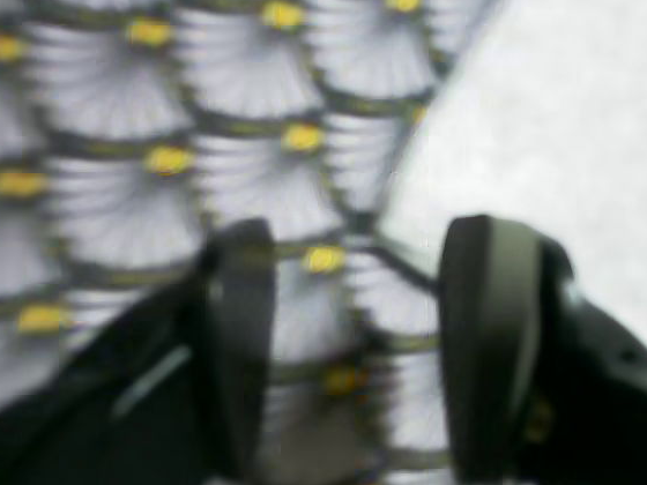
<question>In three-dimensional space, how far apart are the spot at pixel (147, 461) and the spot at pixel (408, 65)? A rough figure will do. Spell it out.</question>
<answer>Ten centimetres.</answer>
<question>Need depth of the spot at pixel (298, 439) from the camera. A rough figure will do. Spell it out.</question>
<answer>Thirteen centimetres.</answer>
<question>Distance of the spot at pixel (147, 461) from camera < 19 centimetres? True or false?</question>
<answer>True.</answer>
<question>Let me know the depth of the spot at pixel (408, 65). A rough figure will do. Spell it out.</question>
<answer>Fifteen centimetres.</answer>
